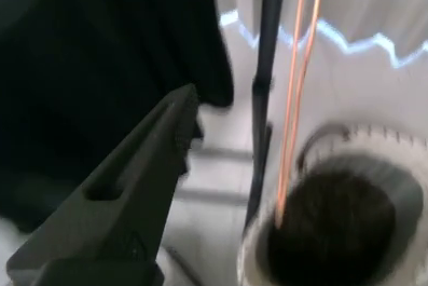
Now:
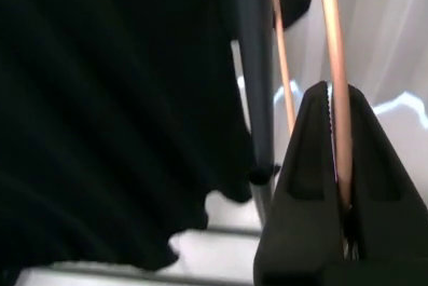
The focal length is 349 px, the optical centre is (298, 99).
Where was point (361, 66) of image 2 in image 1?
[341, 9]
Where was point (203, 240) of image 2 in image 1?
[193, 157]
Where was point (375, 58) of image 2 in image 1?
[353, 1]
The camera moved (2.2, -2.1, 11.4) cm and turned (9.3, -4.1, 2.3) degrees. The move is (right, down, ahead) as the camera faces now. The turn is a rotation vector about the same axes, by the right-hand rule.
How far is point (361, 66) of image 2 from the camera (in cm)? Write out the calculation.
Match in image 1: (341, 9)
Lens distortion: small
Without the rotation = (341, 9) rotated by (-9.3, 4.1, -2.3) degrees = (363, 65)
Parallax in x = 363 - 361 = 2 px, too small to triangulate
Depth by eye ~ 110.6 cm
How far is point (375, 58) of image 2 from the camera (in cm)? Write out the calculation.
Match in image 1: (353, 1)
Lens distortion: small
Without the rotation = (353, 1) rotated by (-9.3, 4.1, -2.3) degrees = (374, 57)
Parallax in x = 374 - 375 = -1 px, too small to triangulate
Depth by eye ~ 105.8 cm
